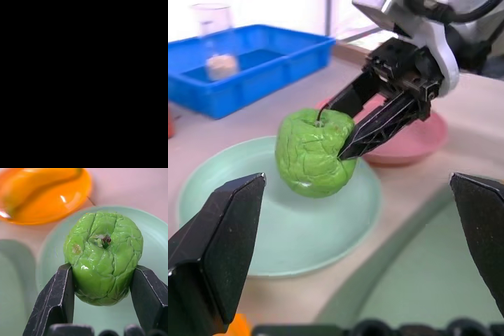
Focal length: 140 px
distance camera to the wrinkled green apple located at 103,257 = 7.8 cm
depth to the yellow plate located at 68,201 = 25.0 cm
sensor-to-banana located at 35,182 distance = 25.8 cm
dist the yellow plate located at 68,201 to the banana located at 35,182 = 7.4 cm
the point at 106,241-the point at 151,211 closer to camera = the point at 106,241
